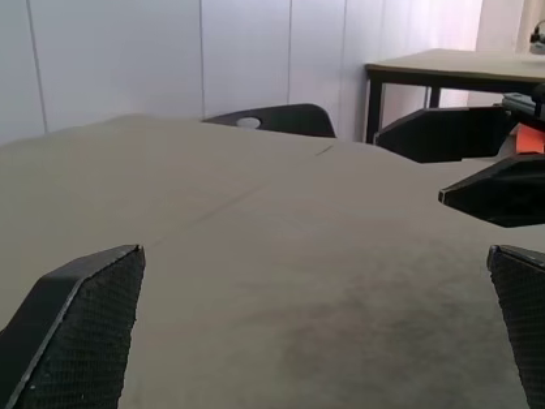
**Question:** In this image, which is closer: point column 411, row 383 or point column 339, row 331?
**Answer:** point column 411, row 383

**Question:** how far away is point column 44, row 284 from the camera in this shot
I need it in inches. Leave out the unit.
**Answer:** 3

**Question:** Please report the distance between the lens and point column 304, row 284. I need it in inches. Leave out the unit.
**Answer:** 13

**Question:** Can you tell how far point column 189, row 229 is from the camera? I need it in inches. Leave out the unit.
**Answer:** 16

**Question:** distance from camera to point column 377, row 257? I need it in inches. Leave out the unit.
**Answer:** 15

